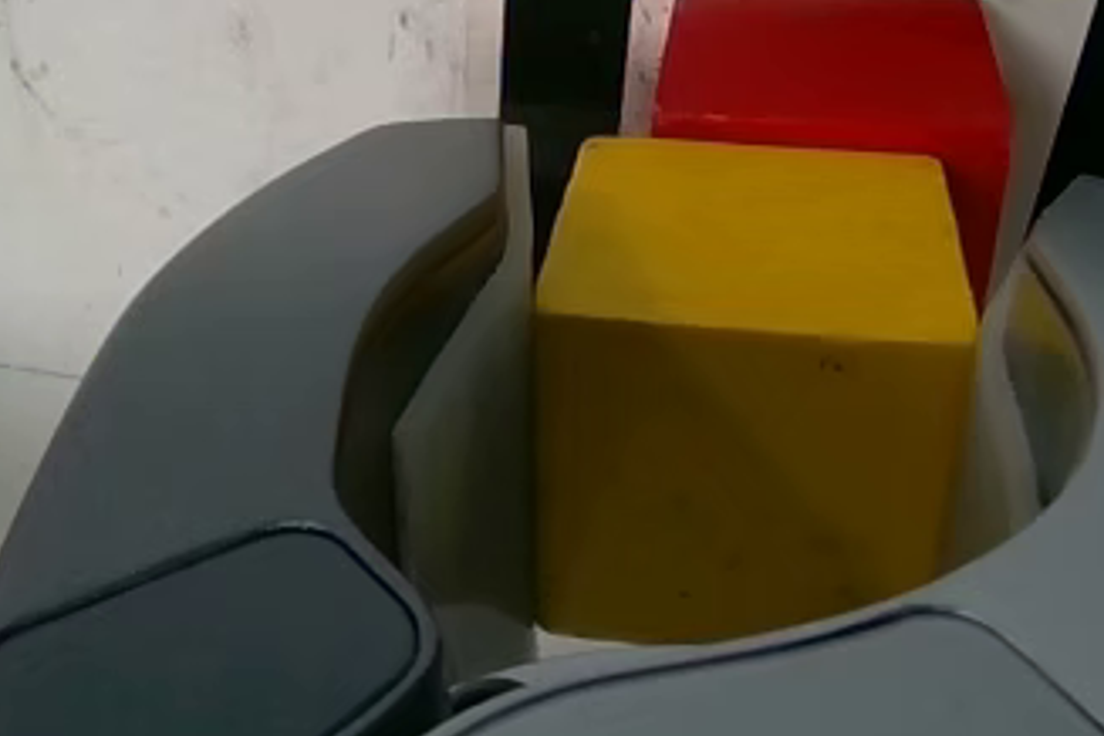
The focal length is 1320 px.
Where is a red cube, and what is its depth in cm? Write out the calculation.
Position in the image: (882, 72)
Edge pixels: (656, 90), (1008, 154)
Size in pixels = √((1008 - 656)² + (154 - 90)²) = 358 px
True size ≈ 3.9 cm
Distance from the camera = focal length × true size / size in pixels = 1320 × 3.9 / 358 = 14.4 cm
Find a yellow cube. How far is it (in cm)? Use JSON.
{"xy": [815, 393], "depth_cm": 11.1}
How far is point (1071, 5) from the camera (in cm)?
17.1
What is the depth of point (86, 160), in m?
0.215
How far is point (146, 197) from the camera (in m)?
0.217
